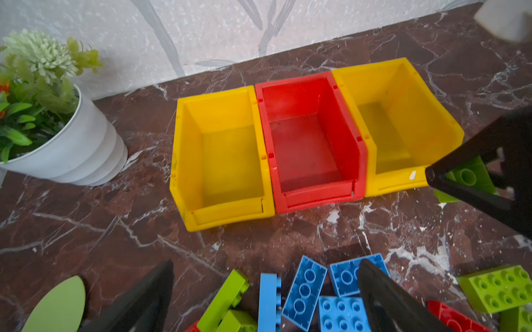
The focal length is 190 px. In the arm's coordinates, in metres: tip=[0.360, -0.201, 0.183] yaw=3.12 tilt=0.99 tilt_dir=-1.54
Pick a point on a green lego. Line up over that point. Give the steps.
Green lego: pixel (233, 321)
Going straight down, the gripper lands at: (272, 276)
Error right in the image ≈ -0.039 m
Error up in the image ≈ -0.037 m
Image right, in the arm's axes = (cos(yaw), sin(yaw)) = (cos(3.12), sin(3.12)) = (-1.000, 0.022)
Image up, in the arm's axes = (-sin(yaw), cos(yaw)) = (-0.022, -1.000)
Move = error right · image right + error up · image up = -0.039 · (-1.000, 0.022) + (-0.037) · (-0.022, -1.000) = (0.040, 0.036) m
Goal = tip + move = (0.360, -0.201) + (0.040, 0.036) = (0.400, -0.165) m
Distance to move = √(0.040² + 0.036²) = 0.054 m
Already lined up (within 0.02 m)? 0.054 ≥ 0.02, so no
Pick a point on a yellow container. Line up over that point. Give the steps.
Yellow container: pixel (220, 183)
Going straight down, the gripper lands at: (272, 276)
Error right in the image ≈ -0.082 m
Error up in the image ≈ 0.124 m
Image right, in the arm's axes = (cos(yaw), sin(yaw)) = (cos(3.12), sin(3.12)) = (-1.000, 0.022)
Image up, in the arm's axes = (-sin(yaw), cos(yaw)) = (-0.022, -1.000)
Move = error right · image right + error up · image up = -0.082 · (-1.000, 0.022) + 0.124 · (-0.022, -1.000) = (0.079, -0.126) m
Goal = tip + move = (0.360, -0.201) + (0.079, -0.126) = (0.439, -0.327) m
Distance to move = √(0.079² + (-0.126)²) = 0.149 m
Already lined up (within 0.02 m)? 0.149 ≥ 0.02, so no
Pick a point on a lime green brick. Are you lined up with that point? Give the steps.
Lime green brick: pixel (228, 298)
Going straight down, the gripper lands at: (272, 276)
Error right in the image ≈ -0.051 m
Error up in the image ≈ -0.020 m
Image right, in the arm's axes = (cos(yaw), sin(yaw)) = (cos(3.12), sin(3.12)) = (-1.000, 0.022)
Image up, in the arm's axes = (-sin(yaw), cos(yaw)) = (-0.022, -1.000)
Move = error right · image right + error up · image up = -0.051 · (-1.000, 0.022) + (-0.020) · (-0.022, -1.000) = (0.051, 0.019) m
Goal = tip + move = (0.360, -0.201) + (0.051, 0.019) = (0.411, -0.182) m
Distance to move = √(0.051² + 0.019²) = 0.054 m
Lined up (within 0.02 m)? 0.054 ≥ 0.02, so no
